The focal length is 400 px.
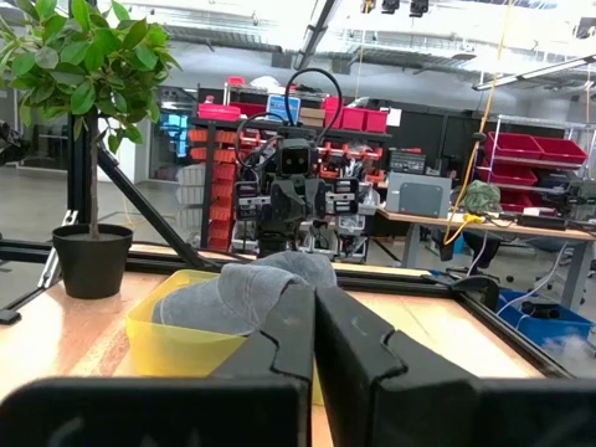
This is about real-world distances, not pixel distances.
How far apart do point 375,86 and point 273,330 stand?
191.24 inches

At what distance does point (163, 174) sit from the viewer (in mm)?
4278

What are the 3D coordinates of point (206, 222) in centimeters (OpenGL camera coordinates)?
(-57.0, 0.4, -244.8)

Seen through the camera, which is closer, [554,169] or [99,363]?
[99,363]

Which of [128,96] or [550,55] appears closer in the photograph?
[128,96]

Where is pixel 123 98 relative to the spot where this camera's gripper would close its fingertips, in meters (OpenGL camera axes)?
(-0.229, 0.180, -0.390)

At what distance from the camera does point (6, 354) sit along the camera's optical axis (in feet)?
1.370

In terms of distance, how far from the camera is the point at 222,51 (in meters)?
4.540

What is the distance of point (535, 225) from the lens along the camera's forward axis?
228.7 centimetres

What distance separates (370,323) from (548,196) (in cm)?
404.9

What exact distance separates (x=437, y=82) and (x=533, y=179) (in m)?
1.584

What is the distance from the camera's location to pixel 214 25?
4309mm

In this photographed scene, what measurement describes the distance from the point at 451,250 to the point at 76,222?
3.076 metres

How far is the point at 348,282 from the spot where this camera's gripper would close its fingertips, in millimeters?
656

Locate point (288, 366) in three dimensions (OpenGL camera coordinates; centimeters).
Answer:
(-0.2, -2.2, -6.0)

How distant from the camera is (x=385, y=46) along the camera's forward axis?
14.244ft

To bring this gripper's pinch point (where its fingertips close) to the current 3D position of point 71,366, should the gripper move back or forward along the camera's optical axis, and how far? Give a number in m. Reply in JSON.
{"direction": "forward", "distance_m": 0.302}

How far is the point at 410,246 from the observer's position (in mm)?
2479

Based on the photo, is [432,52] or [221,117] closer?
[221,117]

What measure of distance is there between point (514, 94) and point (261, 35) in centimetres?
306.6

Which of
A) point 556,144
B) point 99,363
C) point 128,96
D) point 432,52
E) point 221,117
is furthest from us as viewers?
point 432,52

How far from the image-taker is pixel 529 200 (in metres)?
3.661

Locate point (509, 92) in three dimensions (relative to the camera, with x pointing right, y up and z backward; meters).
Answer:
(2.505, 1.557, -4.882)

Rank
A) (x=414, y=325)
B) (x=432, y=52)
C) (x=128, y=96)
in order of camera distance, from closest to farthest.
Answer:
(x=128, y=96) → (x=414, y=325) → (x=432, y=52)

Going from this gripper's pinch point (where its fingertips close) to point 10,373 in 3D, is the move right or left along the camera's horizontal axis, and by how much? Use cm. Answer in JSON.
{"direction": "left", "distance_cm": 29.9}

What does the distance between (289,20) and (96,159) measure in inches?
169.16

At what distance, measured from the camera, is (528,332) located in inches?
89.20
